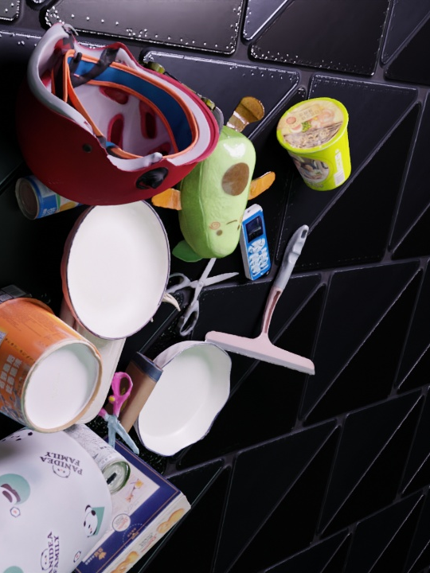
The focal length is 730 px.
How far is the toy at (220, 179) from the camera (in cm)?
105.8
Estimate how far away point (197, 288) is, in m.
1.161
